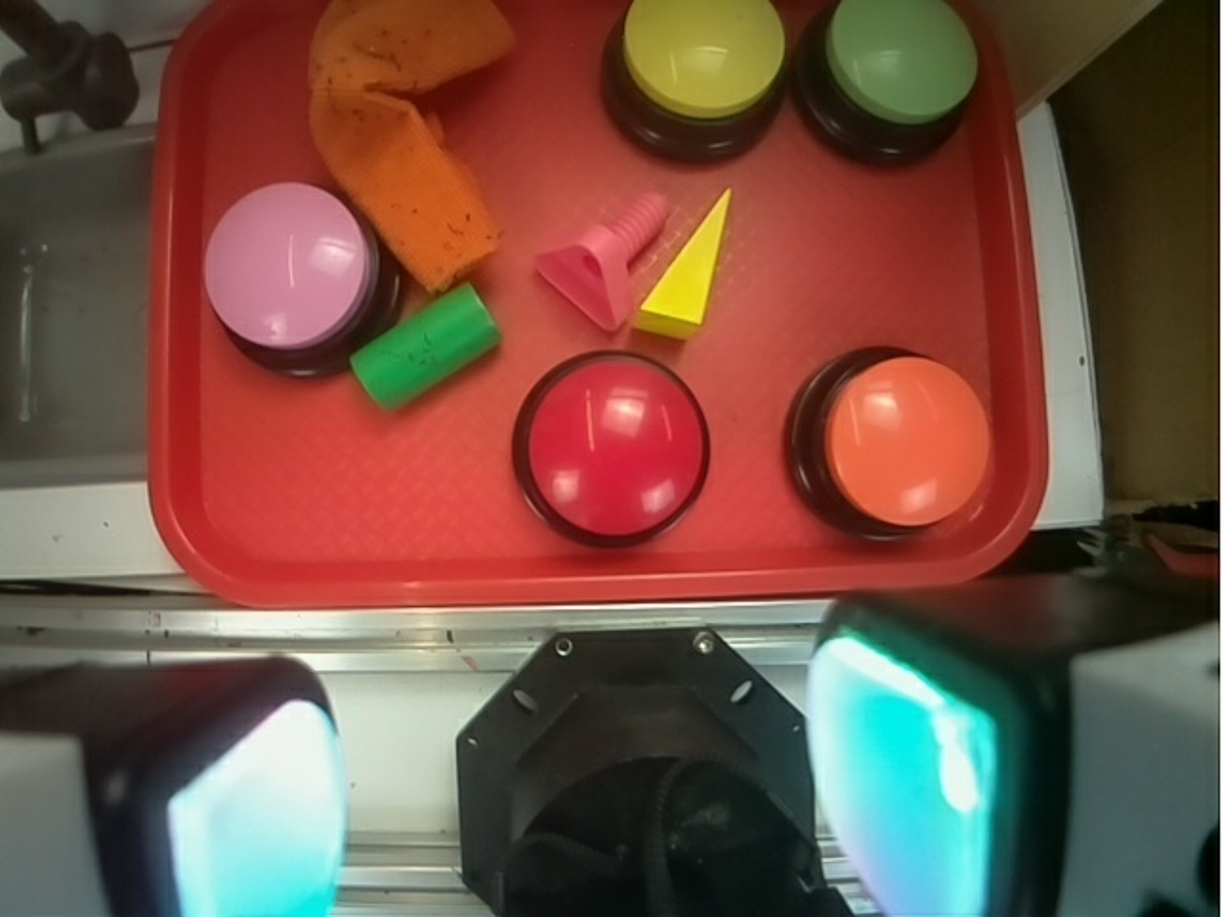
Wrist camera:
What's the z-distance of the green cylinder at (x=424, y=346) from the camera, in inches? 10.5 in
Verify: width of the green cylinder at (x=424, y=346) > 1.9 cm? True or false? True
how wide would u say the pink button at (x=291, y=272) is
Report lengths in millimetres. 71 mm
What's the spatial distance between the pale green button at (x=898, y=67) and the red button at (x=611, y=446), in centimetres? 21.5 cm
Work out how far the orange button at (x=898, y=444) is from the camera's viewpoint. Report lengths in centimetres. 25.9 cm
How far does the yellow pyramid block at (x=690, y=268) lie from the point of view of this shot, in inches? 10.2 in
